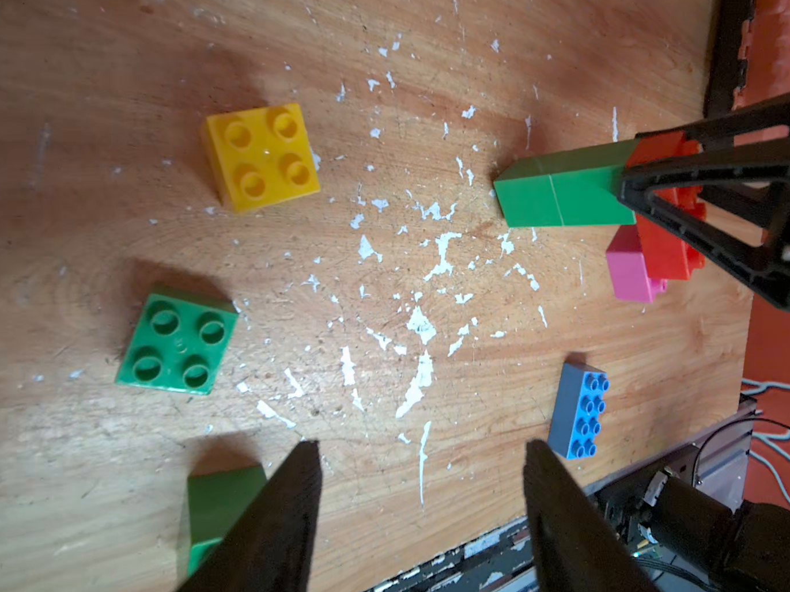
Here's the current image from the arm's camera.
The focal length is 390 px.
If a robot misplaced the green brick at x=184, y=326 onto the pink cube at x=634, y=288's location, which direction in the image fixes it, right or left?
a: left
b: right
a: left
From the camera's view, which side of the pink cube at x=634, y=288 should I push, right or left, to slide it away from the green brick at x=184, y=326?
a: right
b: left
b: left
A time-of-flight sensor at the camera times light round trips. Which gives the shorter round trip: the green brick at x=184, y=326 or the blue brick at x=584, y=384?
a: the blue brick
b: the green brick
b: the green brick
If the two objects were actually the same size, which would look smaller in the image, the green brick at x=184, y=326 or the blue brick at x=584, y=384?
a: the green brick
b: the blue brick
b: the blue brick
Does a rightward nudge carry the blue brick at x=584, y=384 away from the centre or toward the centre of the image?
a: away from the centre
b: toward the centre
a: away from the centre
